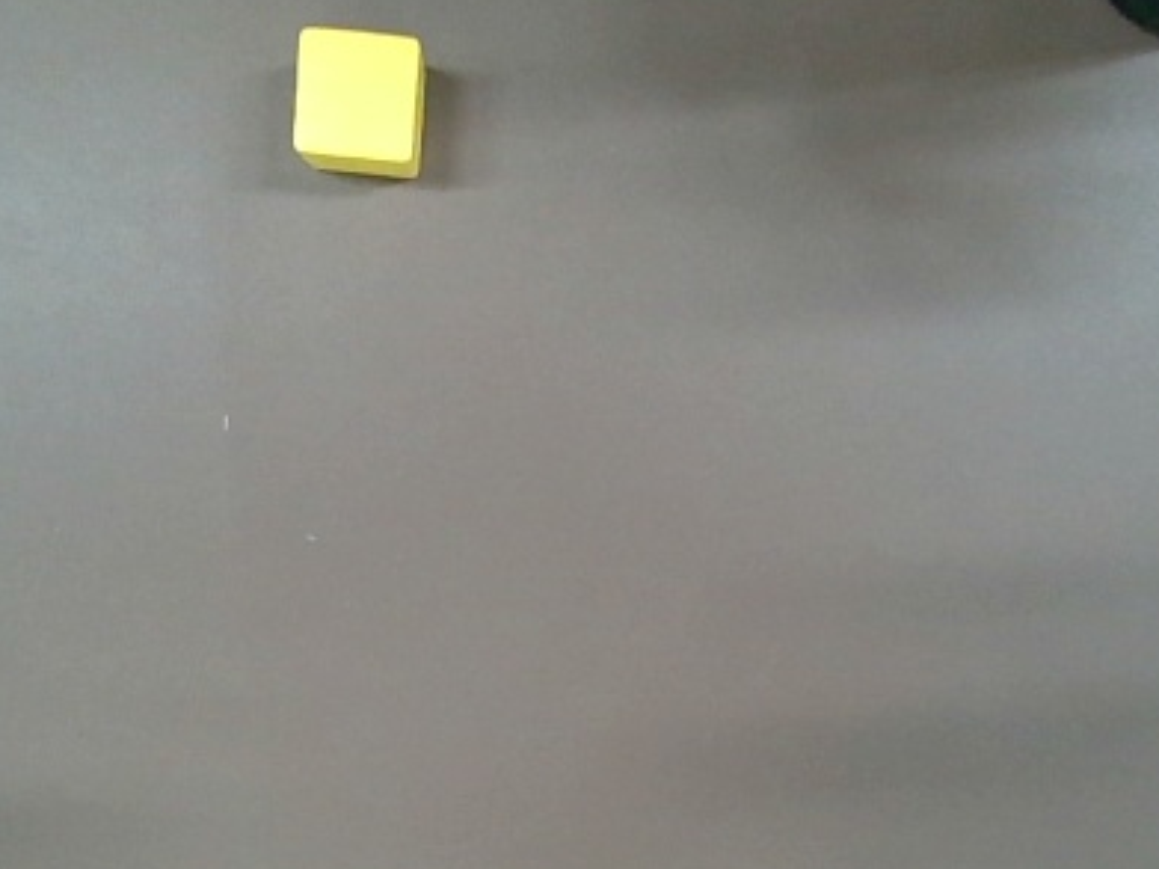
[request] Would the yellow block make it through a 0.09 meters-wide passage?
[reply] yes
